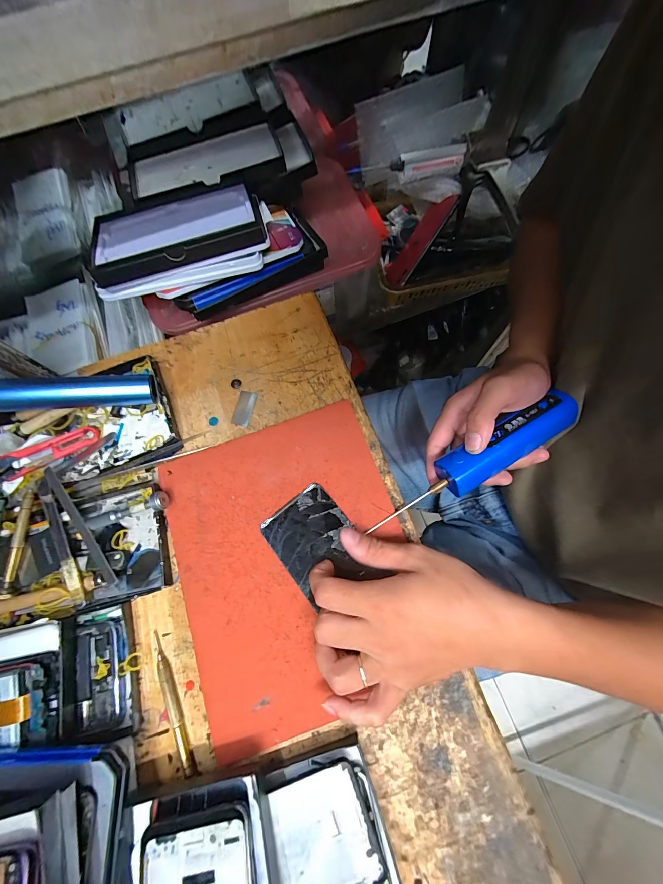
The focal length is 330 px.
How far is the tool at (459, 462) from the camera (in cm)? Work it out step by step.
Edge pixels: (365, 532), (577, 401)
Physical size parallel to the image plane ~ 22.7 cm
Size in the image = sqrt((577 - 365)**2 + (532 - 401)**2) = 249 px
Depth = focal length * physical size / size in the image = 330 * 22.7 / 249 = 30.1 cm
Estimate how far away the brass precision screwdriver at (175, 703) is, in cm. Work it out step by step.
Edge pixels: (154, 630), (190, 776)
Physical size parallel to the image plane ~ 12.3 cm
Size in the image = sqrt((190 - 154)**2 + (776 - 630)**2) = 150 px
Depth = focal length * physical size / size in the image = 330 * 12.3 / 150 = 27.1 cm
